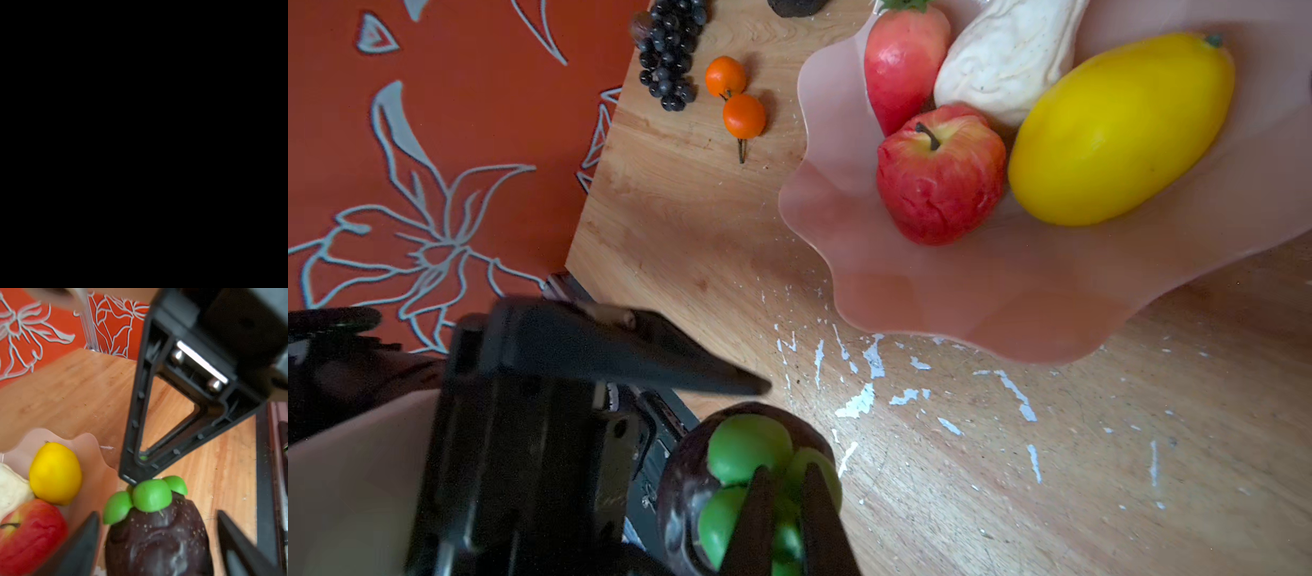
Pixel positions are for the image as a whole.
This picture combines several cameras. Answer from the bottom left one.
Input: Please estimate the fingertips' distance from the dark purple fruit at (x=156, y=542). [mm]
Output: approx. 23 mm
